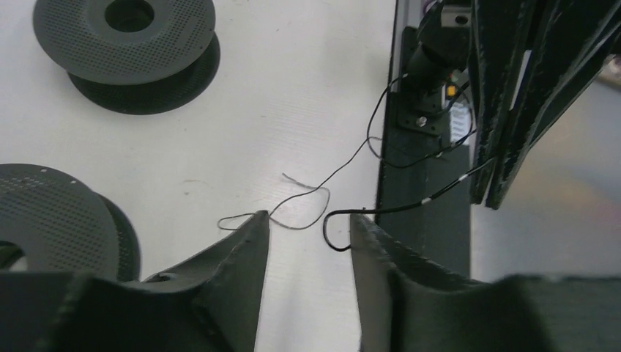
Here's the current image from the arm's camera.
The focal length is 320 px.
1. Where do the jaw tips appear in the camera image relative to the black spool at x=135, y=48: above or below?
In the camera image, the jaw tips are below the black spool at x=135, y=48.
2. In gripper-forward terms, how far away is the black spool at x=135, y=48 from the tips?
The black spool at x=135, y=48 is 268mm ahead.
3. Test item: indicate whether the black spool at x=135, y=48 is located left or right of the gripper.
The answer is left.
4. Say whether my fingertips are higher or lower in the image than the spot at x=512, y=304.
The fingertips are higher in the image.
